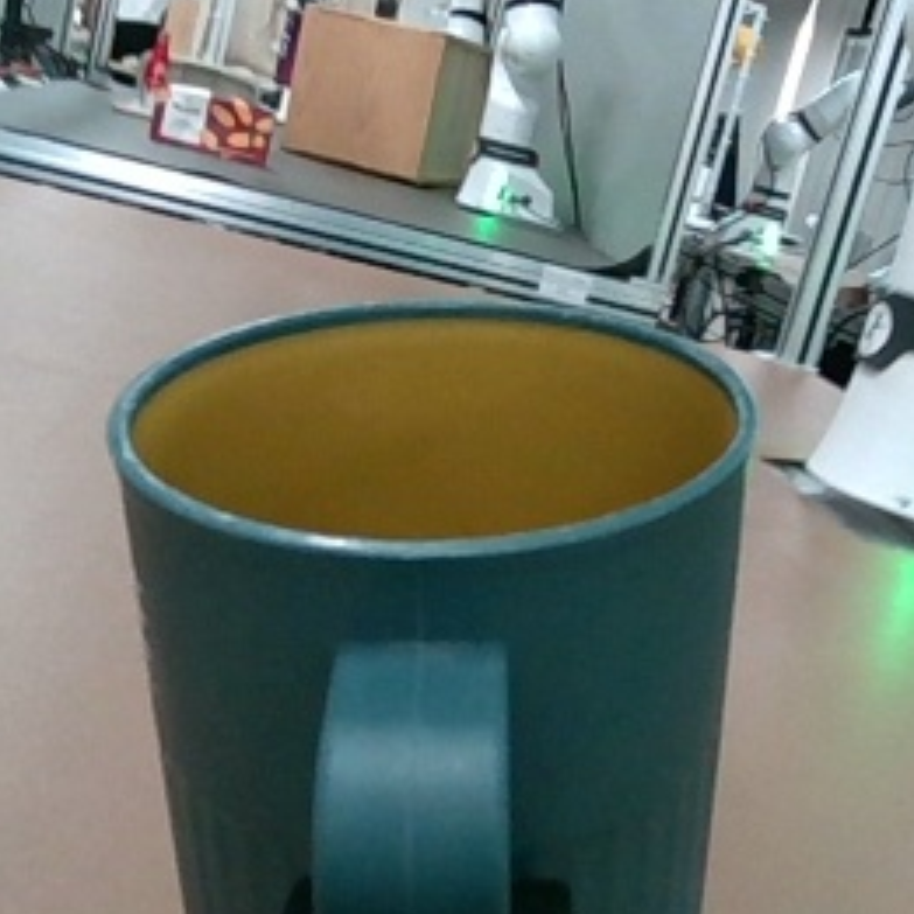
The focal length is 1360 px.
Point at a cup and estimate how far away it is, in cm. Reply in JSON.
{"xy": [449, 509], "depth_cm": 19.0}
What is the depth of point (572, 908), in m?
0.151
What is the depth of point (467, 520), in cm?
19.1
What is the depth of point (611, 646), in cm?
13.9
